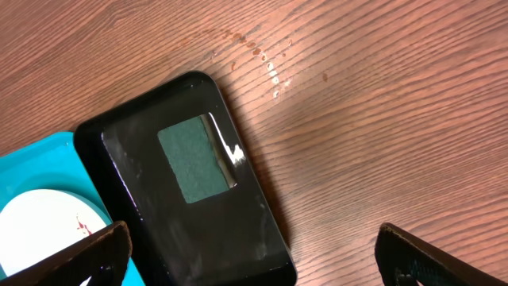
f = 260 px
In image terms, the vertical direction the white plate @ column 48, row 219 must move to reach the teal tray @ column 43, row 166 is up.
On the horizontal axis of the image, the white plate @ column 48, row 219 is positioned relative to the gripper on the left.
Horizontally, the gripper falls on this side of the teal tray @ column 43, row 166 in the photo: right
